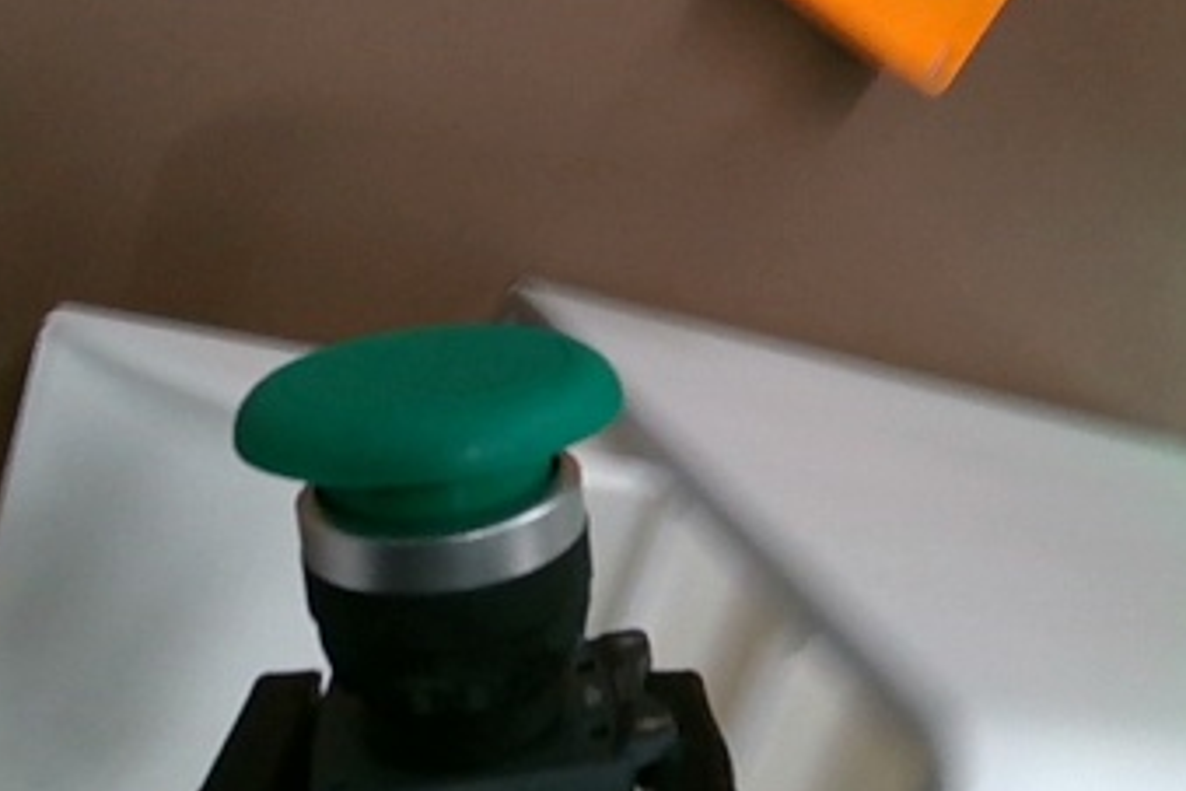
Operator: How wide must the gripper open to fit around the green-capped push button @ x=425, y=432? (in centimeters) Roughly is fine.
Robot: 4
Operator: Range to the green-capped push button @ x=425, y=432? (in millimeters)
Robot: 126
